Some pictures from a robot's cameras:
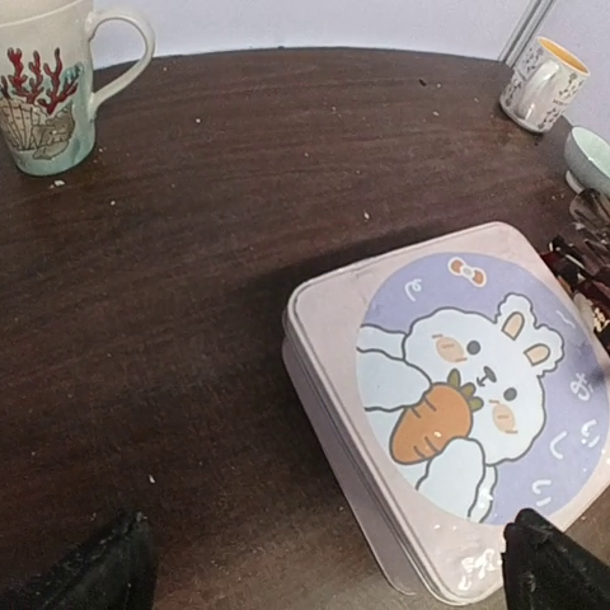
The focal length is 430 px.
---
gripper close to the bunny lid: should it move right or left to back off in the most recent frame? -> Left.
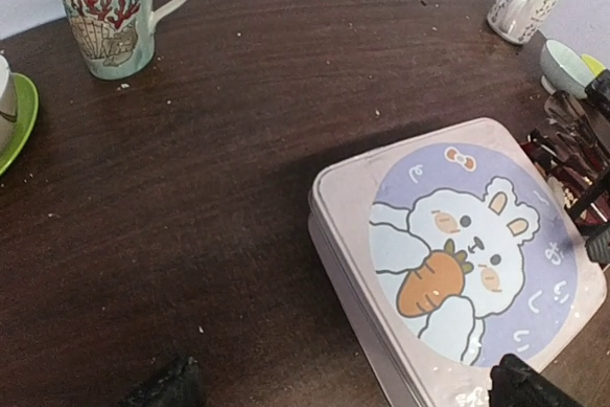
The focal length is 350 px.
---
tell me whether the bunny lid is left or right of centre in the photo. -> Right.
